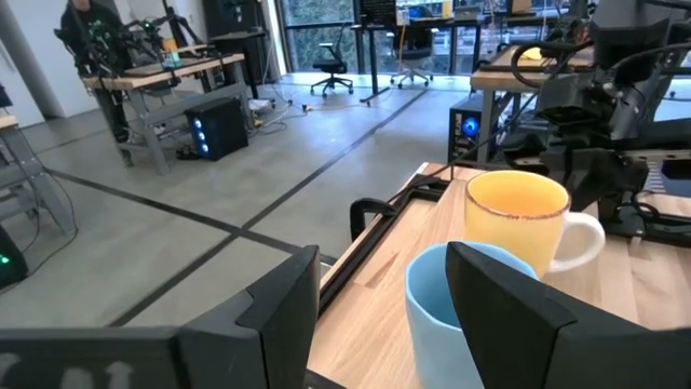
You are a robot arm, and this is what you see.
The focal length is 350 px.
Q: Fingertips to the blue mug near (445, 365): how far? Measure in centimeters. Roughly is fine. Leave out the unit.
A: 15
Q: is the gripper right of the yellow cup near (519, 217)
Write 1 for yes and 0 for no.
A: 0
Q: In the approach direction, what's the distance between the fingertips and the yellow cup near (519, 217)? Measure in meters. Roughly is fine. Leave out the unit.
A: 0.16
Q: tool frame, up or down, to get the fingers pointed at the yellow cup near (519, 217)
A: down
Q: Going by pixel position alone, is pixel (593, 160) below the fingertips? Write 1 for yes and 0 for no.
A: 0
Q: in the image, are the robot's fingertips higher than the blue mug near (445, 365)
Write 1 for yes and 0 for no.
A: 1
